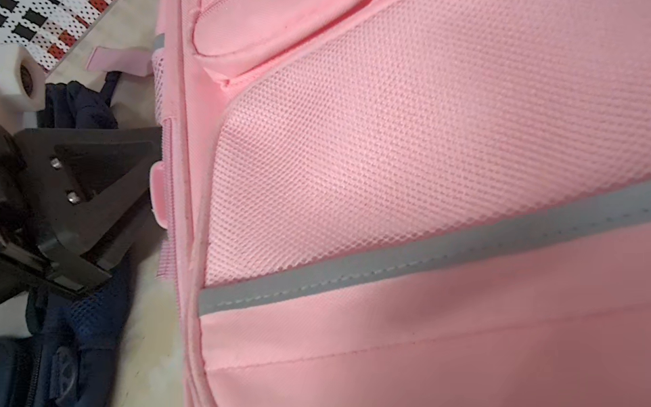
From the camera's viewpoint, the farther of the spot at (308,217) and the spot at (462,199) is the spot at (308,217).
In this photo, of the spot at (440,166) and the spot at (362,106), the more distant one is the spot at (362,106).
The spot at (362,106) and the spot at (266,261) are 0.061 m apart.
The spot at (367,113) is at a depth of 0.155 m.
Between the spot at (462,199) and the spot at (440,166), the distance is 0.012 m.
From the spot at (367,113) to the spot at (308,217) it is 0.039 m.
